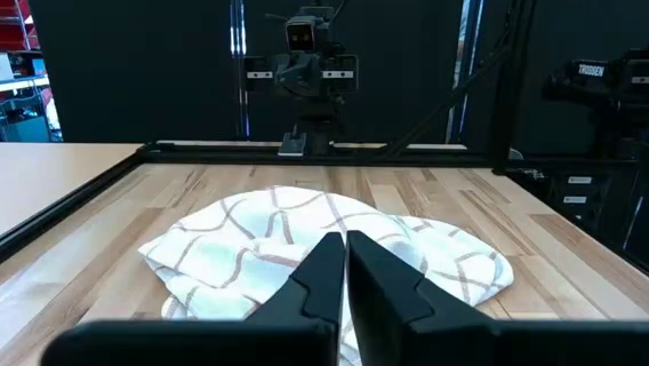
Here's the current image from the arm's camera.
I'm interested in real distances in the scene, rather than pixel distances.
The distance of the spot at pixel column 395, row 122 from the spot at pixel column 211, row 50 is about 0.760 m.
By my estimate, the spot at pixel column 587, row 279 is 0.414 m from the camera.
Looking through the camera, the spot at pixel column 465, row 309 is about 0.064 m away.
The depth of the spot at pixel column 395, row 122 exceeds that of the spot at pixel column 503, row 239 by 0.944 m.
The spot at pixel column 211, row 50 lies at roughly 1.411 m from the camera.
